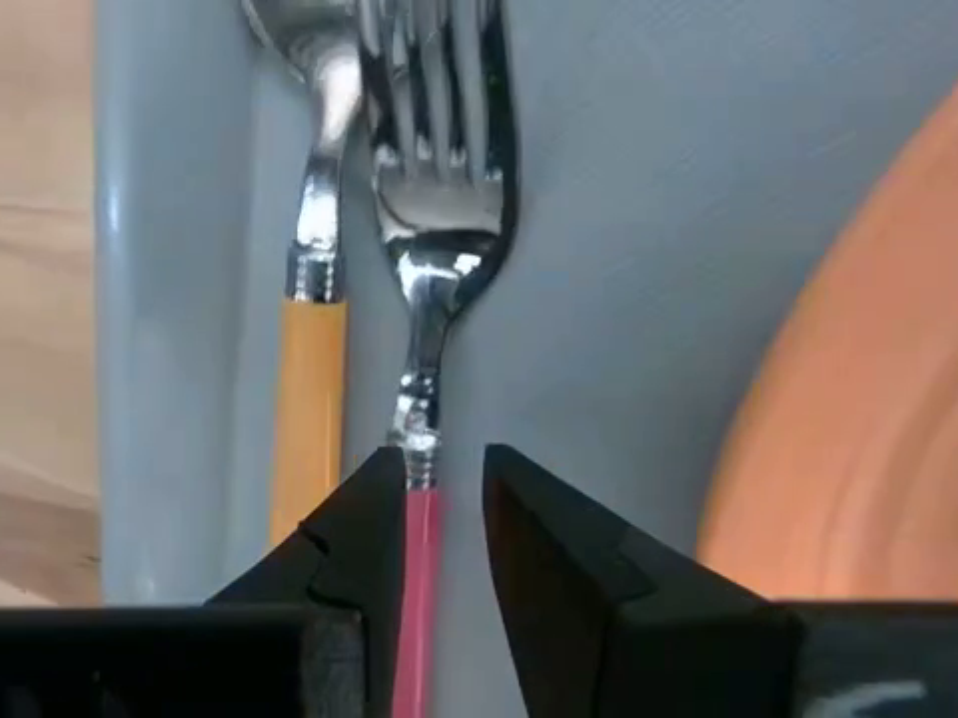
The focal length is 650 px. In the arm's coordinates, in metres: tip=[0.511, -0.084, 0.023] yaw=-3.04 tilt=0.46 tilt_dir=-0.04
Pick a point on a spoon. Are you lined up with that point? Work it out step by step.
Spoon: pixel (308, 340)
Spot straight below the gripper: (484, 430)
Error right in the picture: about -0.031 m
Error up in the picture: about 0.017 m
Picture right, in the arm's axes = (cos(yaw), sin(yaw)) = (cos(-3.04), sin(-3.04)) = (-0.995, -0.101)
Picture up, in the arm's axes = (-sin(yaw), cos(yaw)) = (0.101, -0.995)
Move = error right * picture right + error up * picture up = -0.031 * (-0.995, -0.101) + 0.017 * (0.101, -0.995) = (0.033, -0.014) m
Target = tip + move = (0.511, -0.084) + (0.033, -0.014) = (0.544, -0.098) m
Distance to move = sqrt(0.033^2 + (-0.014)^2) = 0.036 m
Lined up (within 0.02 m)? 0.036 >= 0.02, so no
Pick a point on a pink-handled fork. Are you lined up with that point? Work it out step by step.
Pink-handled fork: pixel (436, 120)
Spot straight below the gripper: (484, 430)
Error right in the picture: about -0.009 m
Error up in the picture: about 0.056 m
Picture right, in the arm's axes = (cos(yaw), sin(yaw)) = (cos(-3.04), sin(-3.04)) = (-0.995, -0.101)
Picture up, in the arm's axes = (-sin(yaw), cos(yaw)) = (0.101, -0.995)
Move = error right * picture right + error up * picture up = -0.009 * (-0.995, -0.101) + 0.056 * (0.101, -0.995) = (0.015, -0.055) m
Target = tip + move = (0.511, -0.084) + (0.015, -0.055) = (0.526, -0.139) m
Distance to move = sqrt(0.015^2 + (-0.055)^2) = 0.057 m
Lined up (within 0.02 m)? 0.057 >= 0.02, so no
